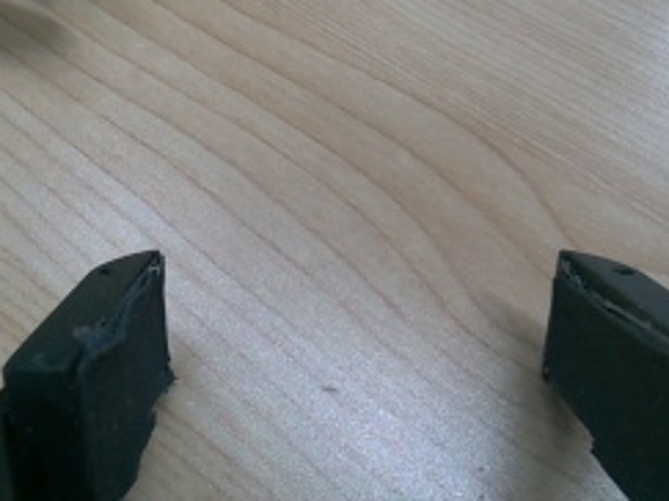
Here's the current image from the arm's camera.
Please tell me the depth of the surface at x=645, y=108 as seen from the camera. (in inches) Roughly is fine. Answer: 6 inches
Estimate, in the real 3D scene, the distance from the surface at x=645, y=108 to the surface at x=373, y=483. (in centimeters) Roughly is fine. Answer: 11 centimeters
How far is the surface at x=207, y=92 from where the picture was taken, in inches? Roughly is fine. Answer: 5 inches
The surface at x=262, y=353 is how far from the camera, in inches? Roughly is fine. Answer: 4 inches
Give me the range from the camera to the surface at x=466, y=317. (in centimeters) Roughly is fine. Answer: 11 centimeters
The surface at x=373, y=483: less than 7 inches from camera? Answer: yep
